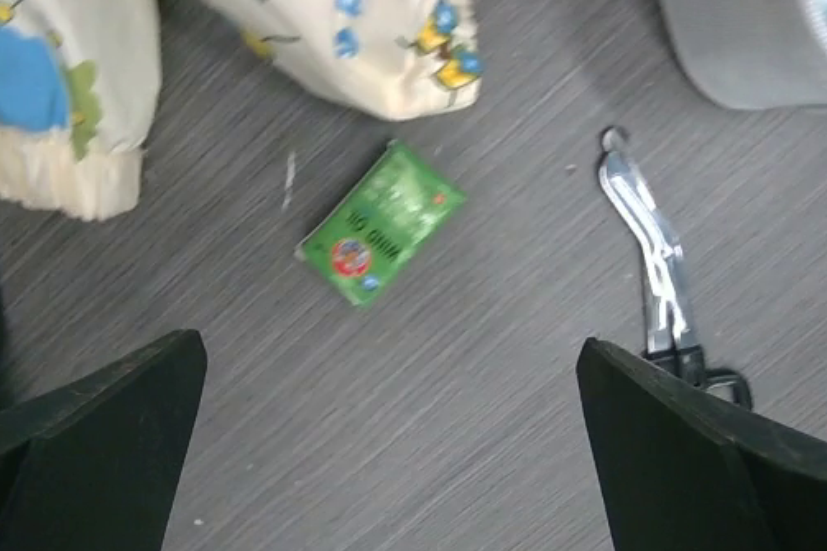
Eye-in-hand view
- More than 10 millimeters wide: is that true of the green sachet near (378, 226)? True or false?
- True.
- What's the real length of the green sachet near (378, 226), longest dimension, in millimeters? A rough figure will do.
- Around 58 millimeters.
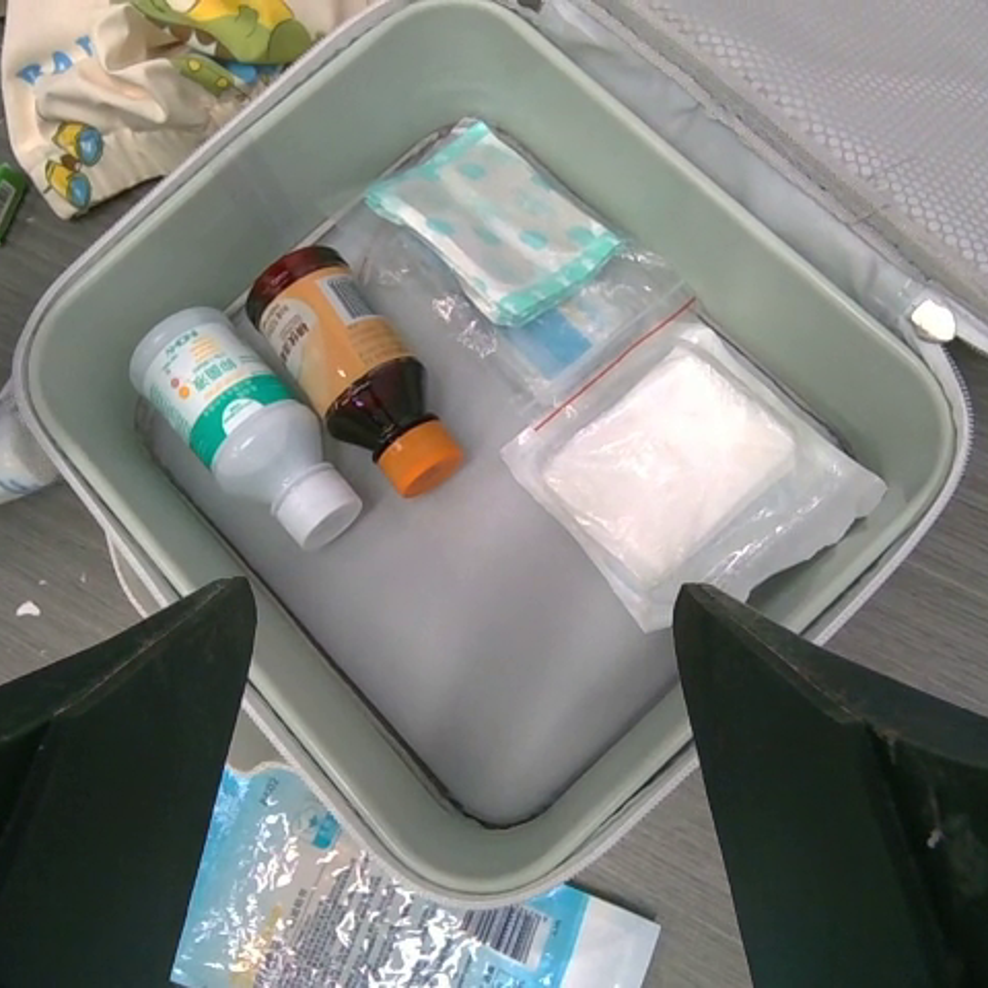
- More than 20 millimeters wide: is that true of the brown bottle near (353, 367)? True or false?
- True.
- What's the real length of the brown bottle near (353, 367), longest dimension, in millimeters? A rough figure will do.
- Around 104 millimeters.
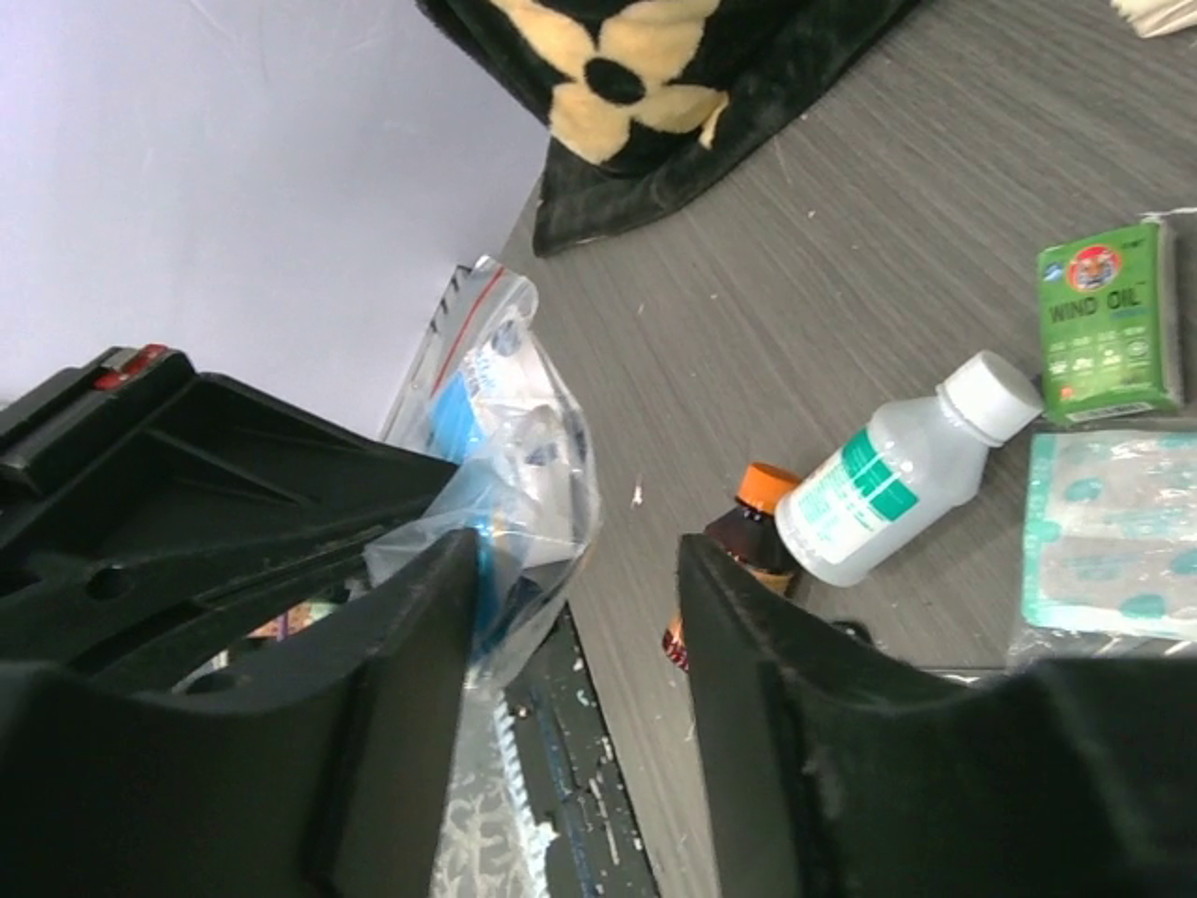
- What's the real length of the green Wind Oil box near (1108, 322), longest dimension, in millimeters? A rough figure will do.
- Around 59 millimeters.
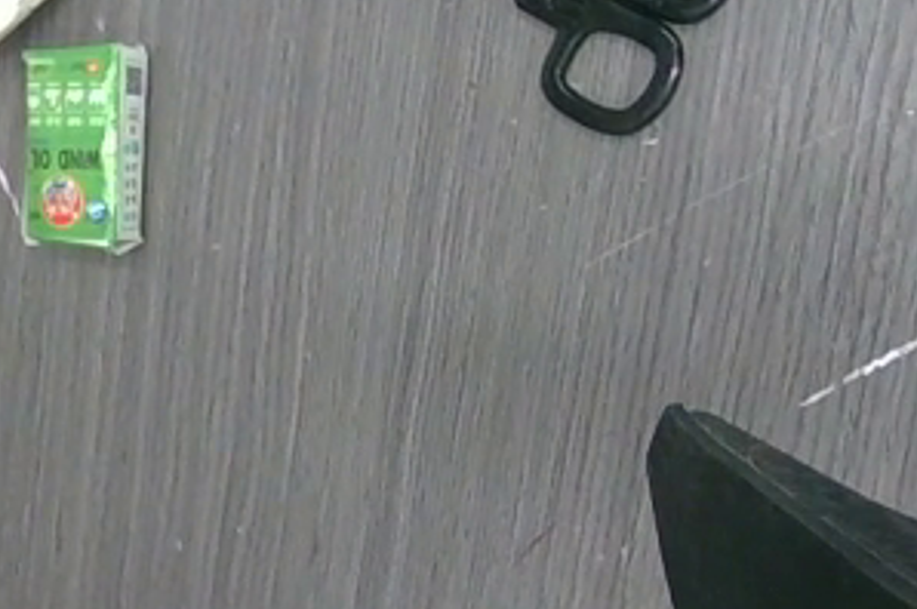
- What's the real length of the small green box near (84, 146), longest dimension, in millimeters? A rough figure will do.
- Around 58 millimeters.
